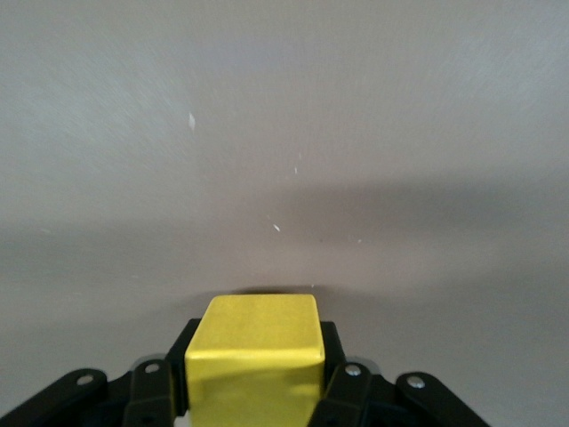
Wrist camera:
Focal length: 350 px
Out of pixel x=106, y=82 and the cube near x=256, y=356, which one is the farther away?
Pixel x=106, y=82
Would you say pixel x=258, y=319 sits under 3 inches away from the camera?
No
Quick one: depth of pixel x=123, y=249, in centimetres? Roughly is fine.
18 centimetres
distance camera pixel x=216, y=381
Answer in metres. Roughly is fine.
0.12 metres
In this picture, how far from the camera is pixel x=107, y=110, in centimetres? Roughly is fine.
17 centimetres
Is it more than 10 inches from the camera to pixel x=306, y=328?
No
